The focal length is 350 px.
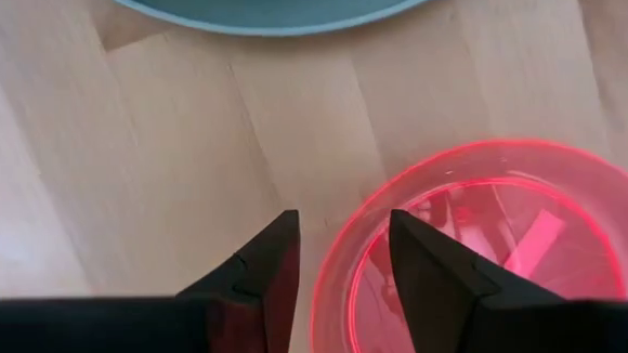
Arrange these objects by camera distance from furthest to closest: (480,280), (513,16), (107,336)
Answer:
1. (513,16)
2. (480,280)
3. (107,336)

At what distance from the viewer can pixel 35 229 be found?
149 millimetres

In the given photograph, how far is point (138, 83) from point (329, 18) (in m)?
0.080

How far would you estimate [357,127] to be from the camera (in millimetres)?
138

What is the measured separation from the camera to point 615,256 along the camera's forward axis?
0.457 ft

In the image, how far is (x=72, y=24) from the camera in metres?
0.137

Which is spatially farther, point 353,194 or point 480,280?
point 353,194

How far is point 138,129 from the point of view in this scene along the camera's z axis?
14.2cm

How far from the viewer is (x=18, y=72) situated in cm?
14.1

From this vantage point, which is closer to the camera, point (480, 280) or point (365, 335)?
point (480, 280)

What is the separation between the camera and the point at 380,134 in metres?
0.138

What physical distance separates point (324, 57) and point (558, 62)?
8.9cm

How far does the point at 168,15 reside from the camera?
0.122m

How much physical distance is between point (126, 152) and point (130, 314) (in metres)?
0.125

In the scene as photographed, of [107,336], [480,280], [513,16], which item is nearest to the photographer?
[107,336]

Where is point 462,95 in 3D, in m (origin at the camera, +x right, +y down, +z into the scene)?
(0.057, -0.031, 0.135)

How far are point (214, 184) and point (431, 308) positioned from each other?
9.6 cm

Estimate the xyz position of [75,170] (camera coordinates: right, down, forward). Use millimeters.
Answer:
(-99, -3, 145)

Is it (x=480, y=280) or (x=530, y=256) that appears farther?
(x=530, y=256)

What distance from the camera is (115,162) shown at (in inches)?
5.67

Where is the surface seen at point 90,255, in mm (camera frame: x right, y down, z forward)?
(-95, 33, 150)

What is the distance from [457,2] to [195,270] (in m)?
0.149

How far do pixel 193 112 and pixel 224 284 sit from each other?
0.096m
